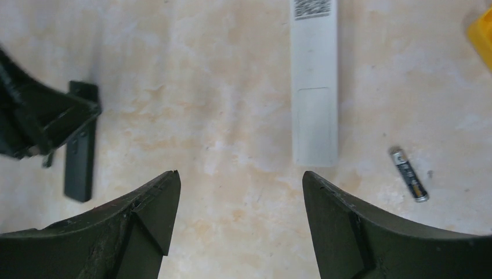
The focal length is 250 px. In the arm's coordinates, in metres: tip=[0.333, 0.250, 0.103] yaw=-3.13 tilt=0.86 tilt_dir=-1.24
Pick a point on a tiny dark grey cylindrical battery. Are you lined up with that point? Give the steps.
Tiny dark grey cylindrical battery: at (400, 160)
Spot straight below the gripper: (274, 157)
Error right in the image ≈ 0.102 m
Error up in the image ≈ 0.004 m
Image right, in the arm's axes = (cos(yaw), sin(yaw)) = (cos(-3.13), sin(-3.13)) = (-1.000, -0.012)
Image up, in the arm's axes = (-sin(yaw), cos(yaw)) = (0.012, -1.000)
Move = error right * image right + error up * image up = 0.102 * (-1.000, -0.012) + 0.004 * (0.012, -1.000) = (-0.102, -0.005) m
Target = tip + move = (0.333, 0.250) + (-0.102, -0.005) = (0.231, 0.245) m
Length of the move = sqrt((-0.102)^2 + (-0.005)^2) = 0.102 m
Lined up (within 0.02 m)? 0.102 >= 0.02, so no
